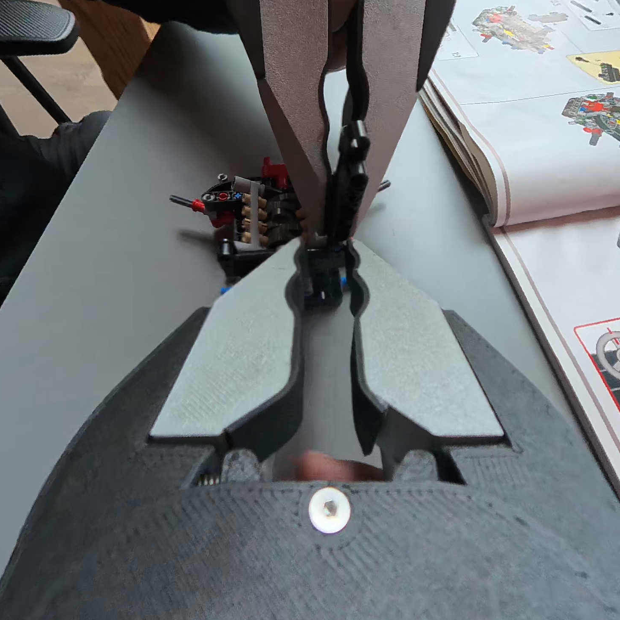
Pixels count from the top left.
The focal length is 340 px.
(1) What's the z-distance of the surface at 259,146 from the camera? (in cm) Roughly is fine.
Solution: I'd say 24 cm.
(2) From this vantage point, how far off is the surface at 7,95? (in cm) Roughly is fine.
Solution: It's roughly 138 cm from the lens.
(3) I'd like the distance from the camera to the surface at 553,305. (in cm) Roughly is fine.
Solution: Around 17 cm.
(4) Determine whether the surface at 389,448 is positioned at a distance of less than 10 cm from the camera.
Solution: Yes.
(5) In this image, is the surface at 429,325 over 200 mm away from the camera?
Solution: No.
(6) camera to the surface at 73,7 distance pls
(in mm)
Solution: 745 mm, roughly.
